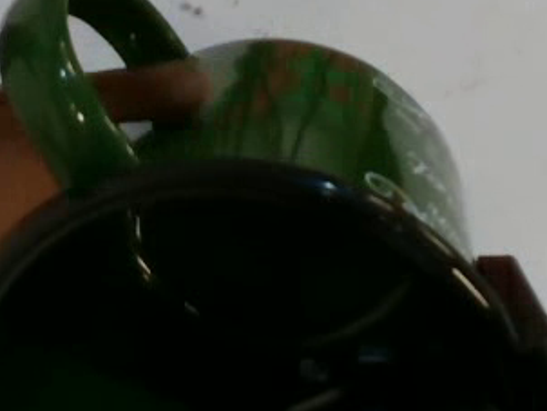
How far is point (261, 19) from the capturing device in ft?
1.33

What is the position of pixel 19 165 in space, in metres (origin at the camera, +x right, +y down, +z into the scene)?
(-0.083, -0.013, 0.357)

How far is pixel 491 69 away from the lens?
0.40m

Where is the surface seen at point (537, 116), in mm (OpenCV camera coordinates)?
(95, -32, 393)

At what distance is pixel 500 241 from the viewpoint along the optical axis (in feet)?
1.21

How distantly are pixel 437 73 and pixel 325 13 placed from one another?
0.158ft

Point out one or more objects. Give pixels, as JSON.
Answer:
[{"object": "looped handle", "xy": [62, 69]}]

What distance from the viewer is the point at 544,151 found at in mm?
386

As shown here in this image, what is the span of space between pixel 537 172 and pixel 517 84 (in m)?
0.04

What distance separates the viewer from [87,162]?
151mm

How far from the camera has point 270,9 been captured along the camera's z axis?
0.41 metres

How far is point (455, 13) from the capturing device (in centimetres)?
41.4

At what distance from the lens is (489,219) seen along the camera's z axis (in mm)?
371
